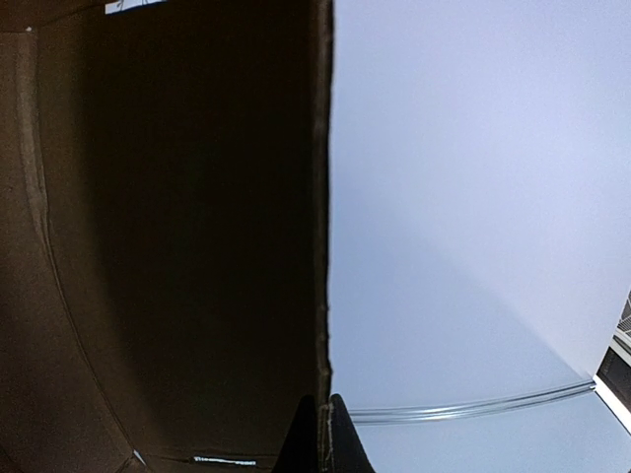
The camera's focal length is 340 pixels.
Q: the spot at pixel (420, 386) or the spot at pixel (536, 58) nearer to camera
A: The spot at pixel (536, 58)
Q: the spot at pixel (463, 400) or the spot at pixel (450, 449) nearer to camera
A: The spot at pixel (450, 449)
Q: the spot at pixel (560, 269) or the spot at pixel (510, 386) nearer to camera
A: The spot at pixel (560, 269)
